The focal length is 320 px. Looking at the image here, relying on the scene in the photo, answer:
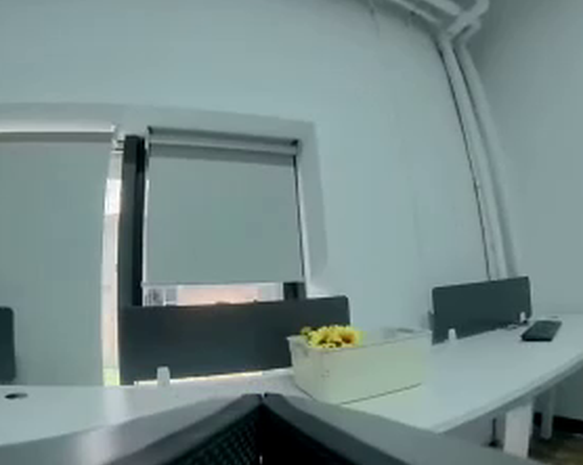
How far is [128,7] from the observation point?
116.5cm

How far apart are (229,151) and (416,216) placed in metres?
0.935

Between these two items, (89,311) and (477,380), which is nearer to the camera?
(477,380)

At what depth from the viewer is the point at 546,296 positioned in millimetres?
1567

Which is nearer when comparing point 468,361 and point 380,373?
point 380,373

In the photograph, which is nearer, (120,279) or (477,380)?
(477,380)

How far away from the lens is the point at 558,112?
1496 mm

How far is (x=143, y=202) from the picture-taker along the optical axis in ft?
4.007

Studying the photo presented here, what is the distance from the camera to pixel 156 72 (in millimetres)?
1143

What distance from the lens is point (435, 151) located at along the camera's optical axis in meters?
1.659

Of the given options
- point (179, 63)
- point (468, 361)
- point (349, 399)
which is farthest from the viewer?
point (179, 63)

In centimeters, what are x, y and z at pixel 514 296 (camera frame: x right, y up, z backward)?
(118.3, -32.9, -147.3)

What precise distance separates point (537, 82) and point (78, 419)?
8.589ft

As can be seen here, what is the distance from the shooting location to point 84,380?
3.073ft

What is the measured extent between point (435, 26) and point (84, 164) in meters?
2.352

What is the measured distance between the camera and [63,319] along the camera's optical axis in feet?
3.140

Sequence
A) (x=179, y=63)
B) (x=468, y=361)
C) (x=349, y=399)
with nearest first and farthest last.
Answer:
(x=349, y=399) < (x=468, y=361) < (x=179, y=63)

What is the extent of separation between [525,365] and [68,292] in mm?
1529

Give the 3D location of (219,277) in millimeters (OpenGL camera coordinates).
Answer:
(-296, -185, -1263)

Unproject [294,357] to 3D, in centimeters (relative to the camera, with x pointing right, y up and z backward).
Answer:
(1.1, -35.3, -85.6)

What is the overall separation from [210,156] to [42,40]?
2.936 ft

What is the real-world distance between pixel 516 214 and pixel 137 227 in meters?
2.064

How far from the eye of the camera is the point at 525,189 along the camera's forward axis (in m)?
1.712
